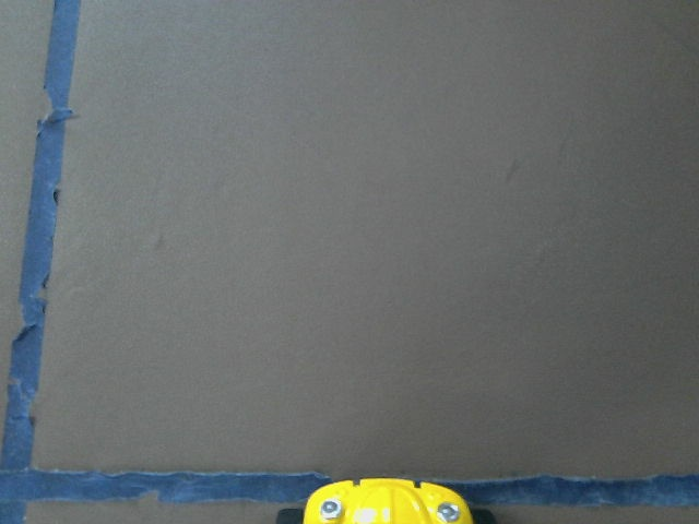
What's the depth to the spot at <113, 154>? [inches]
7.1 inches

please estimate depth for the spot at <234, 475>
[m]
0.161 meters

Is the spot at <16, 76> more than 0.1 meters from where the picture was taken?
yes

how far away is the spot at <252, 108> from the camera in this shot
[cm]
18.4 centimeters

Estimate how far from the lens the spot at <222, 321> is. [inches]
6.7 inches

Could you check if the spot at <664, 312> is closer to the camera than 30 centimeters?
yes

